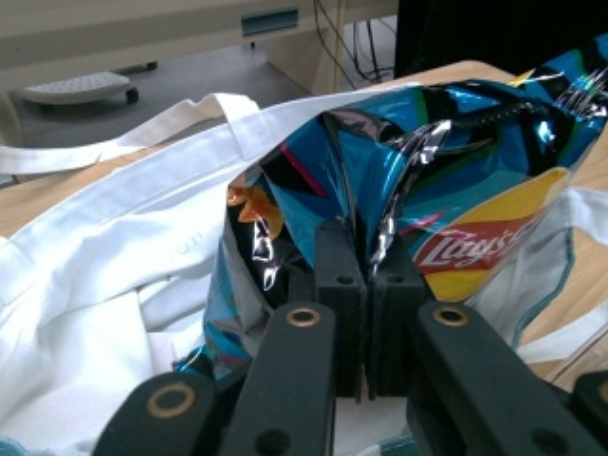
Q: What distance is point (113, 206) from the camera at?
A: ~26.7 centimeters
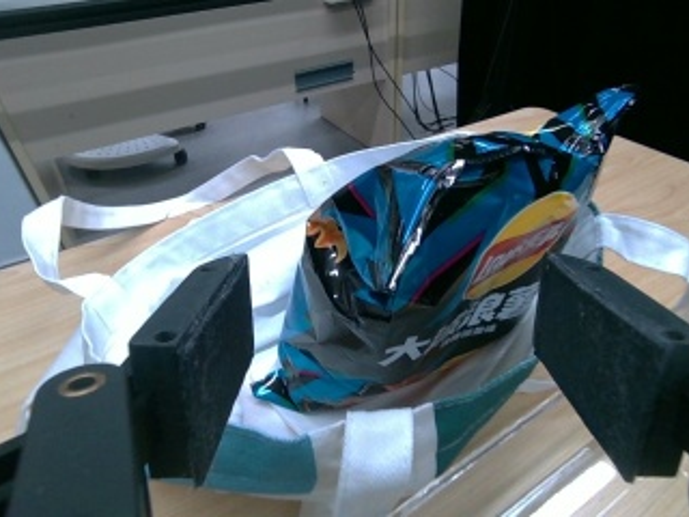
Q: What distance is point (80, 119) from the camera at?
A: ~122.9 centimeters
